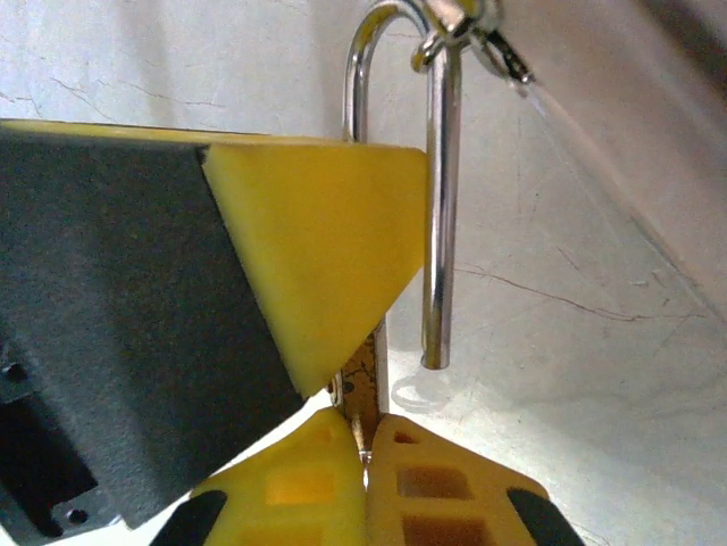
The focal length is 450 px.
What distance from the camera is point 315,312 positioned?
63 millimetres

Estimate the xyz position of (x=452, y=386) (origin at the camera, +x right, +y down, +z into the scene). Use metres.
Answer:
(0.025, 0.029, 0.117)

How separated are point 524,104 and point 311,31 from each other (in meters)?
0.06

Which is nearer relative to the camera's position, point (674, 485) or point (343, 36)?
point (674, 485)

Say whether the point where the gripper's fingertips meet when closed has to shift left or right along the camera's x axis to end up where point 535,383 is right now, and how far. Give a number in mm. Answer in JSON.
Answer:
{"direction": "right", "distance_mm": 42}

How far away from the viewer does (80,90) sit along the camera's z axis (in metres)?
0.17

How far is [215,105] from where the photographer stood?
14.1 centimetres

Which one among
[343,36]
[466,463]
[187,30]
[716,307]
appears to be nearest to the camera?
[466,463]

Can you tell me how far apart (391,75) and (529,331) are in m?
0.07

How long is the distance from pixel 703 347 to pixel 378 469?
0.07 meters

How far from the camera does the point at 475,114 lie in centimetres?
10.7

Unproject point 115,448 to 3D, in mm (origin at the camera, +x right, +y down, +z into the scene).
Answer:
(-31, 22, 57)

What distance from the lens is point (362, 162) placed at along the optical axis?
6.5 cm

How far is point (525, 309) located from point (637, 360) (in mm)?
26

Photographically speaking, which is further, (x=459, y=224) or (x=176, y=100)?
(x=176, y=100)

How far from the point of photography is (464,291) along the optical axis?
11.3cm

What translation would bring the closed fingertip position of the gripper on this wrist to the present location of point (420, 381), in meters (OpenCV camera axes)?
(0.015, -0.006, 0.028)

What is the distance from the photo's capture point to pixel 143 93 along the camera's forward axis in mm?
153

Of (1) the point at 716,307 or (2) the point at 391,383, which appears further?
(2) the point at 391,383

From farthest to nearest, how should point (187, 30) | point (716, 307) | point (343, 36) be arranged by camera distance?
point (187, 30), point (343, 36), point (716, 307)

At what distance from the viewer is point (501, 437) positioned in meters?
0.11

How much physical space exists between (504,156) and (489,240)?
20 millimetres

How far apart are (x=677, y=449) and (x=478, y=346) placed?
0.155 feet

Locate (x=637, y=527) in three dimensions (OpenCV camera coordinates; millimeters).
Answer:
(64, 58, 102)

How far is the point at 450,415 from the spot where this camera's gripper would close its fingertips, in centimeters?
3.5

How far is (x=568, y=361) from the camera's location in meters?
0.10

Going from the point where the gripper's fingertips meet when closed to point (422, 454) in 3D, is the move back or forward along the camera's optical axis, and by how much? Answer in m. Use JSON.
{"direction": "back", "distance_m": 0.019}
